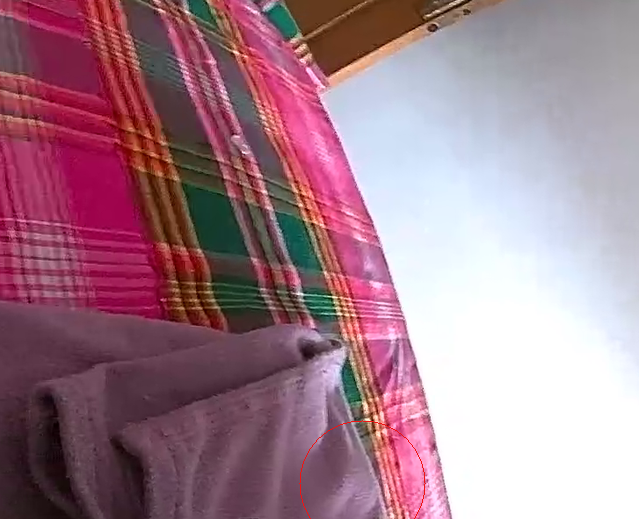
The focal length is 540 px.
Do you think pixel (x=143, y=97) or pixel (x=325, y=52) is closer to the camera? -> pixel (x=143, y=97)
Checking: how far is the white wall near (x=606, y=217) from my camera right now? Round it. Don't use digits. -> one hundred twenty-five centimetres
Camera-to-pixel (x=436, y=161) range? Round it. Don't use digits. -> one hundred forty-five centimetres
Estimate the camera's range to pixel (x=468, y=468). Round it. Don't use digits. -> one hundred thirty-six centimetres
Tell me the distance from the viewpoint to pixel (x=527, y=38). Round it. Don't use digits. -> one hundred thirty-three centimetres
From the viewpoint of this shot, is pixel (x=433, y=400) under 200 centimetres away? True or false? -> true
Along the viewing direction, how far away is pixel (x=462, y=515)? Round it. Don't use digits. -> one hundred thirty-five centimetres
